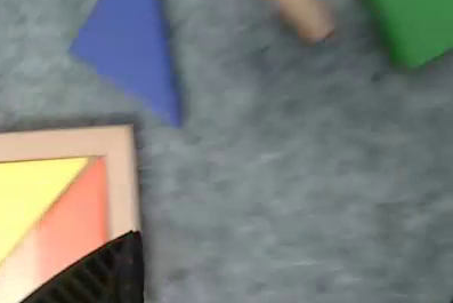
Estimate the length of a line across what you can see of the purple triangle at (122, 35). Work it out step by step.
Real size ~ 3.2 cm
Edge pixels: (72, 45), (163, 28)
Size in the image = sqrt((163 - 72)**2 + (45 - 28)**2) = 93 px
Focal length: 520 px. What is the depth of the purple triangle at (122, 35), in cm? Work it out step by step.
Distance = focal length * real size / size in the image = 520 * 3.2 / 93 = 17.9 cm
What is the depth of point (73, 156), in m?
0.19
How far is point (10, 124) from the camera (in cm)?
19.5
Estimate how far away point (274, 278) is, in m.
0.20
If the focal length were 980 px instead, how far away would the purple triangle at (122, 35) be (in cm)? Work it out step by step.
Distance = focal length * real size / size in the image = 980 * 3.2 / 93 = 33.7 cm
